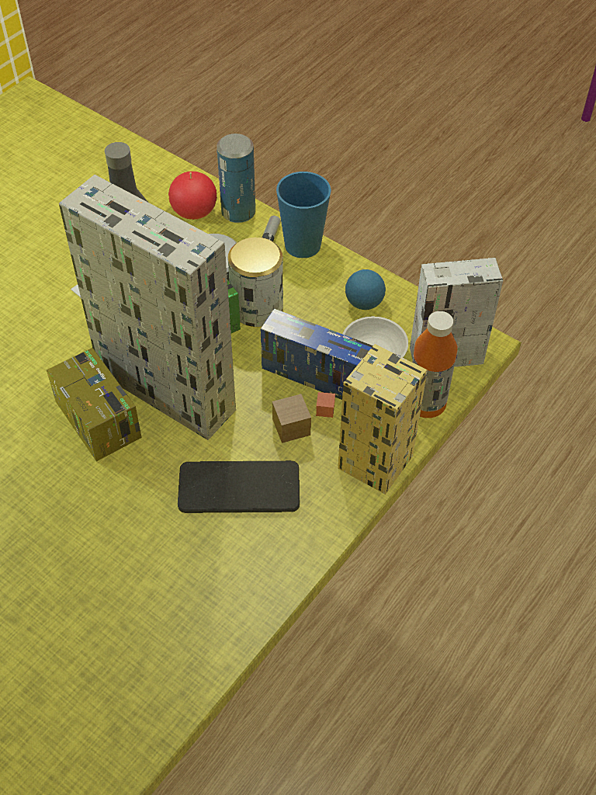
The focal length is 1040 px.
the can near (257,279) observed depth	1.39 meters
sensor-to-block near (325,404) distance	1.36 meters
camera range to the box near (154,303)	1.19 meters
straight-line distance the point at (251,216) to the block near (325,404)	0.38 meters
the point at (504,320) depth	2.66 meters
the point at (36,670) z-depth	1.16 meters
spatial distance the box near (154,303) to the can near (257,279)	0.23 meters
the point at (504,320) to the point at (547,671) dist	0.94 meters
